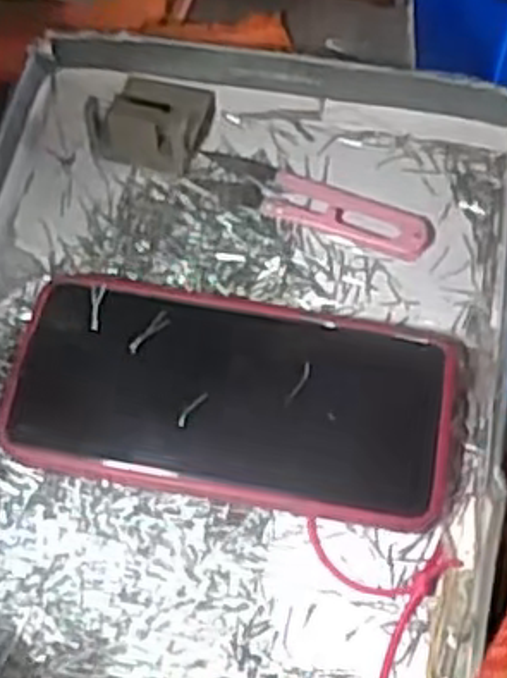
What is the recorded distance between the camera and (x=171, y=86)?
460 millimetres

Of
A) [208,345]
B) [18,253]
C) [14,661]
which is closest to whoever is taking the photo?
[14,661]

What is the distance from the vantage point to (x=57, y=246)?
433 millimetres

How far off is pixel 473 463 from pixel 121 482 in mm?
131

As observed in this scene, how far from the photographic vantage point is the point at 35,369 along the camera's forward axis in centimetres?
38.5

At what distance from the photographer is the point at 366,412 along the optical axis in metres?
0.376

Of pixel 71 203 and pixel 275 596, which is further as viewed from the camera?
pixel 71 203

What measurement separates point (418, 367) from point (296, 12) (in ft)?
0.680

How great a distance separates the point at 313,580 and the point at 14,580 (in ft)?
0.342

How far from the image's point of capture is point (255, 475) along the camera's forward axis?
14.49 inches

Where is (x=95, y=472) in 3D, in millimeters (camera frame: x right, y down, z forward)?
(-56, 48, 373)

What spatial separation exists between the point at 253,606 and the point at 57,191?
196 millimetres

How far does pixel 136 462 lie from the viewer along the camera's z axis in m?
0.371

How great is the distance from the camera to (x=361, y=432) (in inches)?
14.68

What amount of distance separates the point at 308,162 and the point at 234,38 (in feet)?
0.234

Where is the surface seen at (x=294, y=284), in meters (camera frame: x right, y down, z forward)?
(0.017, -0.022, 0.422)

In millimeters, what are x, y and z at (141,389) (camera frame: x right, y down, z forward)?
(-41, 19, 382)

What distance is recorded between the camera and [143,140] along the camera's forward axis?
435mm

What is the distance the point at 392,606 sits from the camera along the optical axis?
361mm

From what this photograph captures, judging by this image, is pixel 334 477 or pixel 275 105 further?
pixel 275 105

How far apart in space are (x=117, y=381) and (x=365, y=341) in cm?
9.3

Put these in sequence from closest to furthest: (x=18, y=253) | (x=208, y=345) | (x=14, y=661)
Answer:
(x=14, y=661) < (x=208, y=345) < (x=18, y=253)
